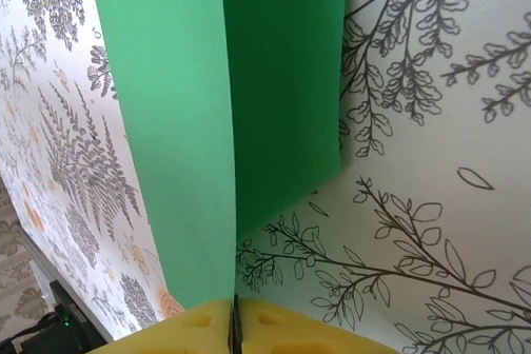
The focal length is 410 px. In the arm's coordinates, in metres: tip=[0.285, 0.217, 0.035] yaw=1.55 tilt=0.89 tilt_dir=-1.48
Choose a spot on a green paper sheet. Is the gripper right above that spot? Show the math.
Green paper sheet: at (220, 1)
Spot straight below the gripper: (310, 263)
Gap right in the image ~ -0.010 m
Gap up in the image ~ 0.066 m
Image right, in the arm's axes = (cos(yaw), sin(yaw)) = (cos(1.55), sin(1.55)) = (0.021, 1.000)
Image up, in the arm's axes = (-sin(yaw), cos(yaw)) = (-1.000, 0.021)
Move = gap right * image right + gap up * image up = -0.010 * (0.021, 1.000) + 0.066 * (-1.000, 0.021) = (-0.066, -0.009) m
Target = tip + move = (0.285, 0.217) + (-0.066, -0.009) = (0.219, 0.208) m
Length of the move = sqrt((-0.066)**2 + (-0.009)**2) = 0.067 m
Lined up (within 0.02 m)? 0.067 >= 0.02, so no
